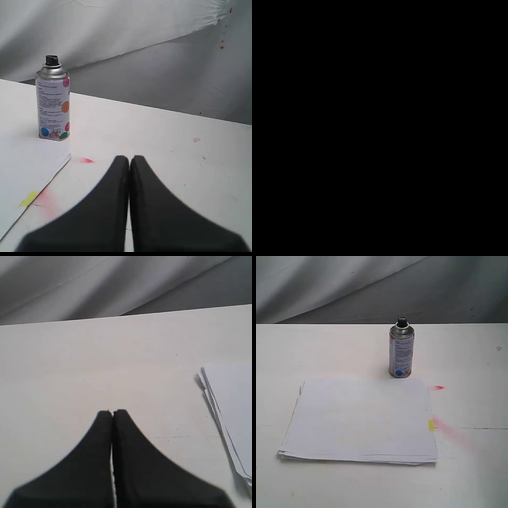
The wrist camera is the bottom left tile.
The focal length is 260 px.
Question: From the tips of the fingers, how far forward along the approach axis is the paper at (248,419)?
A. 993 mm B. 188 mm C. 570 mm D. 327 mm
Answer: B

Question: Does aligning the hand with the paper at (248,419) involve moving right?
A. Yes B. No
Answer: A

